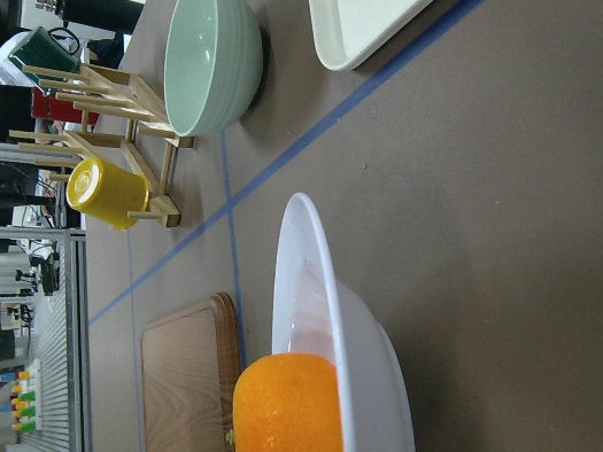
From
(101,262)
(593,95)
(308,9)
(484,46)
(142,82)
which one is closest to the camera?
(593,95)

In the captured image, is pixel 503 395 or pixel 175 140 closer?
pixel 503 395

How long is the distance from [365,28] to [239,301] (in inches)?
10.51

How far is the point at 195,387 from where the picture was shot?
54.0 cm

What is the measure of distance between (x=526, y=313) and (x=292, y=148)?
0.235 metres

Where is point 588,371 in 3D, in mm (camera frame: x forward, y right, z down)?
(201, 110, 56)

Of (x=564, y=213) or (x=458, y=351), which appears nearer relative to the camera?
(x=564, y=213)

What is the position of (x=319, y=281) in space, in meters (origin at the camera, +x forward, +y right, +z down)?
(0.282, 0.010, 0.030)

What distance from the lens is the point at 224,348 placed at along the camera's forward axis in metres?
0.486

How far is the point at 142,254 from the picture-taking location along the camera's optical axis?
78.3 cm

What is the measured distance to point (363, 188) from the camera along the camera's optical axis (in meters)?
0.333

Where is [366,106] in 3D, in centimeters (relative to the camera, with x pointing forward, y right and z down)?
(33.2, 4.1, -7.5)

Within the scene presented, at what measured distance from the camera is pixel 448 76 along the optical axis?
274mm

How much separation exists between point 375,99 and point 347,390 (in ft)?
0.712

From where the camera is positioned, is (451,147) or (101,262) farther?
(101,262)

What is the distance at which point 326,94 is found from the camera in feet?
1.223

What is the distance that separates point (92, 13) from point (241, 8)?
31.76 inches

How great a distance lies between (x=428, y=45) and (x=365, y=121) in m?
0.062

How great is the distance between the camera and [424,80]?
29.0 centimetres

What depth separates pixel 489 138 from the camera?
25.0 cm

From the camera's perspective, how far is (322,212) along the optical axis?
0.373 meters

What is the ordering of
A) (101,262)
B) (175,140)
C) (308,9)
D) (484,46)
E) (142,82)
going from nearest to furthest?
(484,46), (308,9), (175,140), (142,82), (101,262)

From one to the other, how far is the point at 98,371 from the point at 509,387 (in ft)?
3.221
